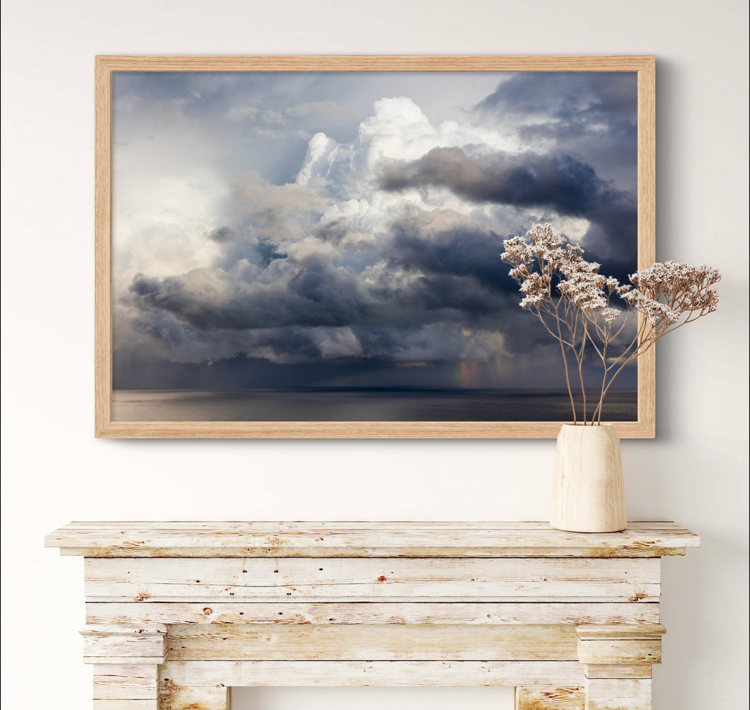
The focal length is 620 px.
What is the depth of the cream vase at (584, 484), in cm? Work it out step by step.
Endpoints: (588, 425), (588, 532)
True span: about 21.8 cm
Apparent span = 532 - 425 = 107 px
Depth = focal length * true span / apparent span = 620 * 21.8 / 107 = 126.3 cm
